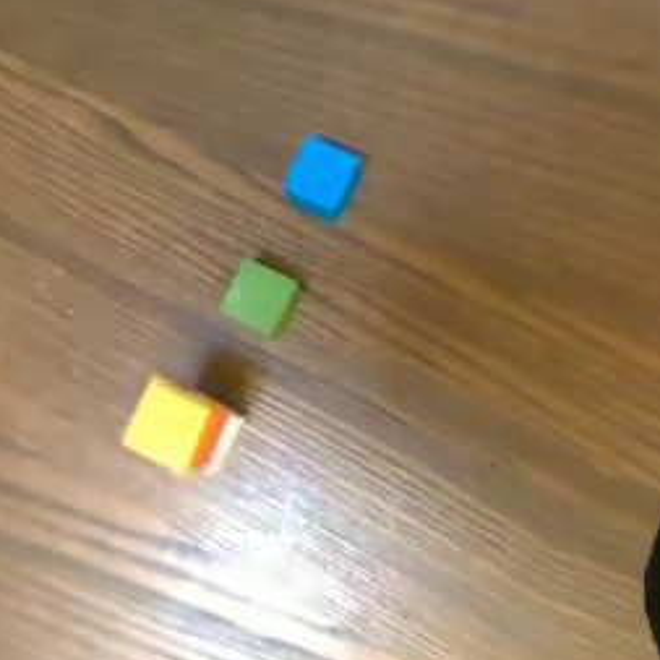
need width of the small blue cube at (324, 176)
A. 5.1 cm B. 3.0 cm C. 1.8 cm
B
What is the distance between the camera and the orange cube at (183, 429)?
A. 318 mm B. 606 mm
A
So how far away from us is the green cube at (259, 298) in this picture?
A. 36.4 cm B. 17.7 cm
A
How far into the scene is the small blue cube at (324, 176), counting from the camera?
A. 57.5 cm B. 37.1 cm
B
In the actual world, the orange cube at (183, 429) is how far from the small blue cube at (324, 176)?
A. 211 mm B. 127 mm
B
